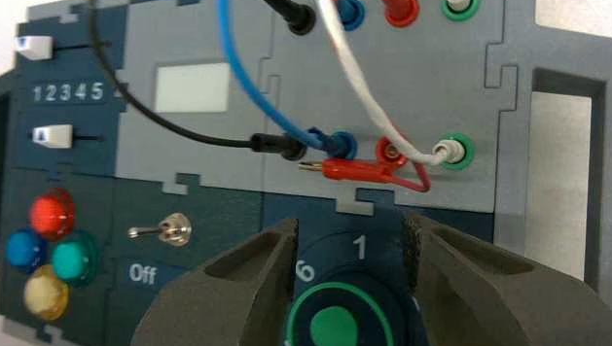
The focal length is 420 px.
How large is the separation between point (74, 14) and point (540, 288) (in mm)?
294

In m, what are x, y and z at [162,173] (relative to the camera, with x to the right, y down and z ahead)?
(-0.076, 0.000, 0.224)

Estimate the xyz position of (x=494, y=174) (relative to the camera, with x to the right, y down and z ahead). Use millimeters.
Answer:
(68, 1, 145)

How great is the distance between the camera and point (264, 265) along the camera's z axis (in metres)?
0.10

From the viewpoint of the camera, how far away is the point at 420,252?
0.384 ft

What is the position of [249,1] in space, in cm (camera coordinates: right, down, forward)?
(-2.7, -8.5, 20.1)

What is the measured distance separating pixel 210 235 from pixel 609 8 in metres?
0.23

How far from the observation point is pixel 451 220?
152mm

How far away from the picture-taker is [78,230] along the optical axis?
0.833 ft

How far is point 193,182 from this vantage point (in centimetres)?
21.4

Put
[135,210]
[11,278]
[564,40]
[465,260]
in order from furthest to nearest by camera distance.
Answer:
[11,278] > [135,210] > [564,40] > [465,260]

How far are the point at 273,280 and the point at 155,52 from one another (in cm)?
17.8

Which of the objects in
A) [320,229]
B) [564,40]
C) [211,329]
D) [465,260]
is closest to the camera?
[211,329]

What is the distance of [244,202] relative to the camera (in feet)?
0.65

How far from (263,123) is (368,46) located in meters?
0.06

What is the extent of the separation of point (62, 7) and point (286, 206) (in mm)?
210

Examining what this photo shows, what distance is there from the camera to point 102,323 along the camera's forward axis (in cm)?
24.2

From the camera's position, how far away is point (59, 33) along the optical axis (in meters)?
0.27

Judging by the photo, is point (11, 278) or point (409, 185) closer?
point (409, 185)

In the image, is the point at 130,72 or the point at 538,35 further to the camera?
the point at 130,72

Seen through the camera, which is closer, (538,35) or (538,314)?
(538,314)

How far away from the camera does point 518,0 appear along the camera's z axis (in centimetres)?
14.5

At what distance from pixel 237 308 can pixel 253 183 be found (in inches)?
4.80
